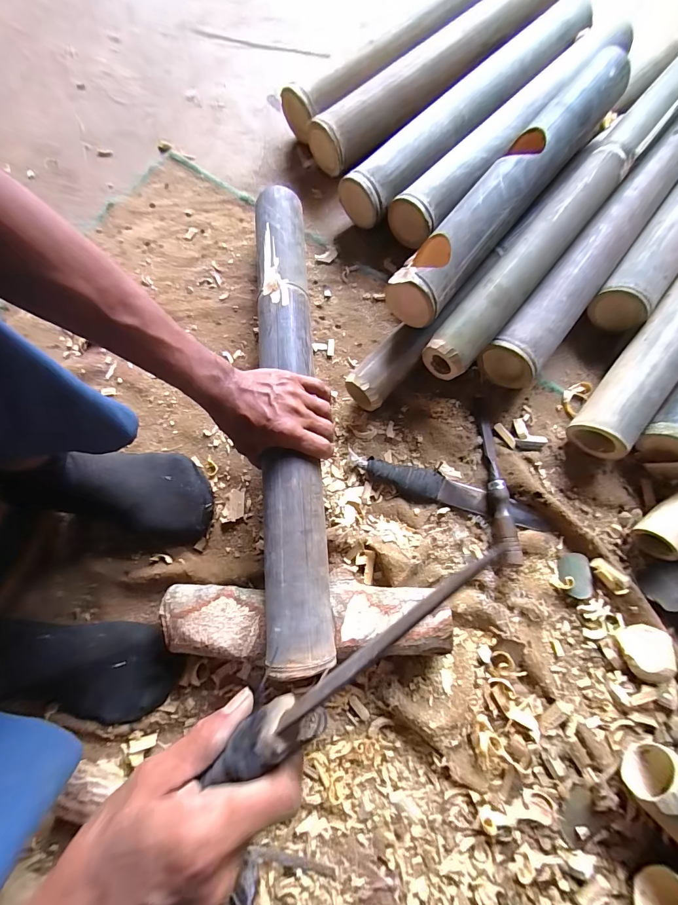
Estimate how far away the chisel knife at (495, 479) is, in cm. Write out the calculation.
Opposite edges: (478, 407), (512, 566)
Actual span across the line of sight ~ 21.6 cm
Span in pixels = sqrt((512 - 478)**2 + (566 - 407)**2) = 163 px
Focal length ~ 360 px
Distance from the camera = focal length * actual span / span in pixels = 360 * 21.6 / 163 = 47.7 cm
